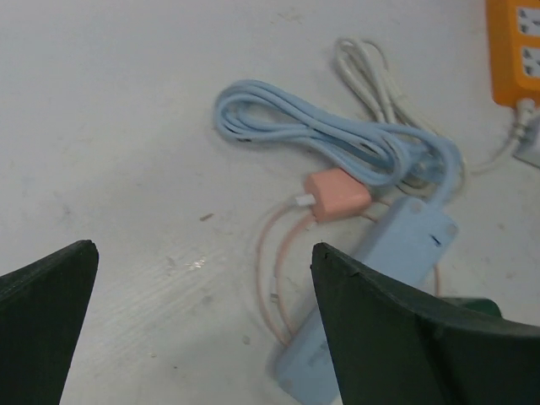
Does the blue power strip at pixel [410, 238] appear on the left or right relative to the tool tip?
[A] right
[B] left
[A]
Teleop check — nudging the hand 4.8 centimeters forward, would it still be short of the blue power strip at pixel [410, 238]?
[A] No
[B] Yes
[B]
